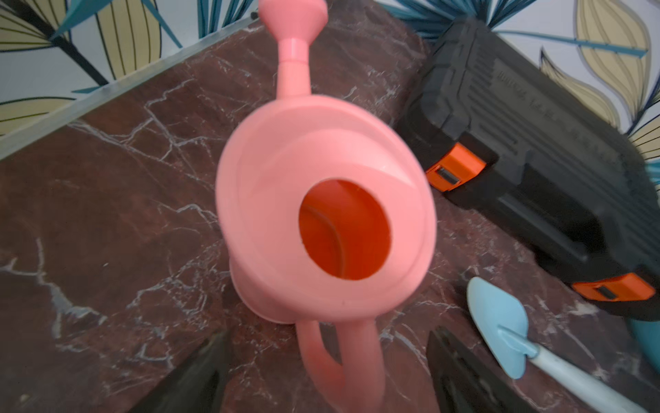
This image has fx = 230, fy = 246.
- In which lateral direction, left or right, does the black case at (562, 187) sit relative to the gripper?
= right
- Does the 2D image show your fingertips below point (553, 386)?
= no
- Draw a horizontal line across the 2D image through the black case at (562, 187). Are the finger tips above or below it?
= below
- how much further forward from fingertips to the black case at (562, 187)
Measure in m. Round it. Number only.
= 0.17
